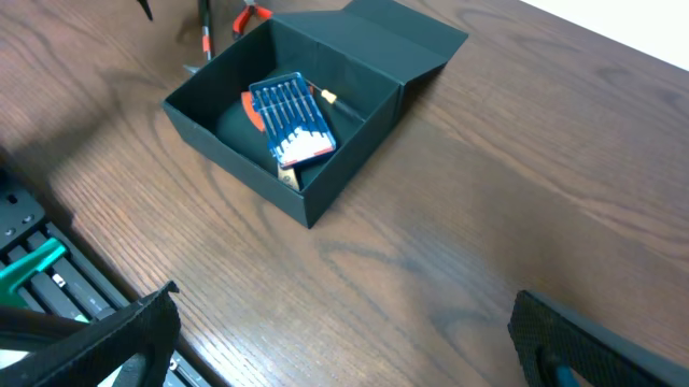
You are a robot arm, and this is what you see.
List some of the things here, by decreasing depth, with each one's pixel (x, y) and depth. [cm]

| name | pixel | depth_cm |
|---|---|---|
| small screwdriver | [332, 98] | 46.3 |
| dark green box | [369, 53] | 43.8 |
| blue screwdriver set | [297, 131] | 42.1 |
| orange tool | [287, 175] | 39.9 |

